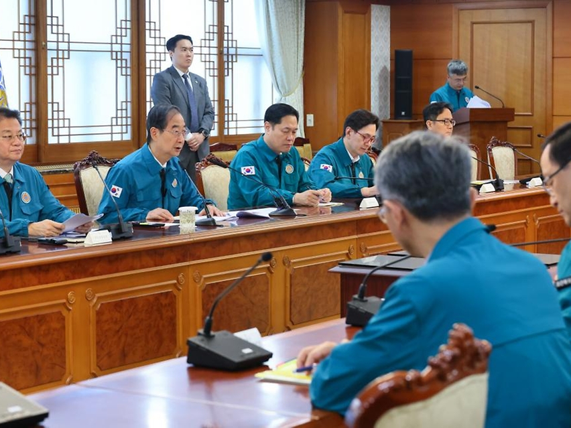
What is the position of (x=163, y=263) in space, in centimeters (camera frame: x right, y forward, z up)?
(-47, 382, -19)

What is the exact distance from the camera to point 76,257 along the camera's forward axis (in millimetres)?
3480

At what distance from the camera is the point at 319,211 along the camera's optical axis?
4.75 m

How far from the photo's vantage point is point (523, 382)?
5.56 feet

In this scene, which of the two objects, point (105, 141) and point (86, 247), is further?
point (105, 141)

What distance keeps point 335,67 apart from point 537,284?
23.8 feet

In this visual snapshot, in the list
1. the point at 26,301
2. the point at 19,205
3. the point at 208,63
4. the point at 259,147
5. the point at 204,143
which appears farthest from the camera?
the point at 208,63

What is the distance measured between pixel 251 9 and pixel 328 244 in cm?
440

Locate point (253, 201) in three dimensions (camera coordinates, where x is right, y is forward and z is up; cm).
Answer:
(-17, 521, 7)

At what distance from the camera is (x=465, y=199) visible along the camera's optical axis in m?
1.73

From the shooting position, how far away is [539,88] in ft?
30.5

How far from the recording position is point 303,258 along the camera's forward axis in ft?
14.3

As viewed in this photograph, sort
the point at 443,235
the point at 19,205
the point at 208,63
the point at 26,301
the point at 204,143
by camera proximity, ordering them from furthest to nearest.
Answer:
the point at 208,63, the point at 204,143, the point at 19,205, the point at 26,301, the point at 443,235

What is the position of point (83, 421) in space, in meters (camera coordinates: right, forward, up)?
(-0.37, 1.82, -0.38)

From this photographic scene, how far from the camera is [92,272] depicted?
356 centimetres

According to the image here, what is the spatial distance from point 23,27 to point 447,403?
595 centimetres

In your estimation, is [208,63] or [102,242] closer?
[102,242]

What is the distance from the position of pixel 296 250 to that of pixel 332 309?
0.35 m

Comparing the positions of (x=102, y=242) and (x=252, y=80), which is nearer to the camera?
(x=102, y=242)

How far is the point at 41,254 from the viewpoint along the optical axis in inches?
136

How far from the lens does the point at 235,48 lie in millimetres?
8346

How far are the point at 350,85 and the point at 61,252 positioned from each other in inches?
232

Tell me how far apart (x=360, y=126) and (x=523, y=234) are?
1.15 metres
